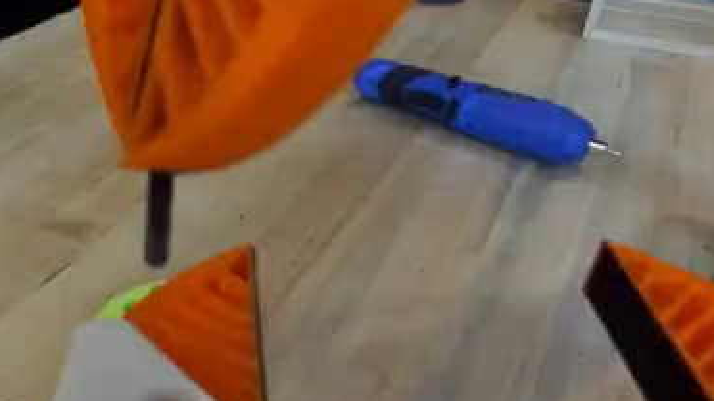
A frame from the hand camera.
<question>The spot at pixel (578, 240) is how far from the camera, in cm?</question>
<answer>49.9 centimetres.</answer>
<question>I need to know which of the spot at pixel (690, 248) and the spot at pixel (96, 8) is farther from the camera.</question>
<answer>The spot at pixel (690, 248).</answer>
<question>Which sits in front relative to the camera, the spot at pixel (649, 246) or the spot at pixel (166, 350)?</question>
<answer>The spot at pixel (166, 350).</answer>
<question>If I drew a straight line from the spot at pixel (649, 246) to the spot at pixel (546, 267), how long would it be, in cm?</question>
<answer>8.1 centimetres.</answer>
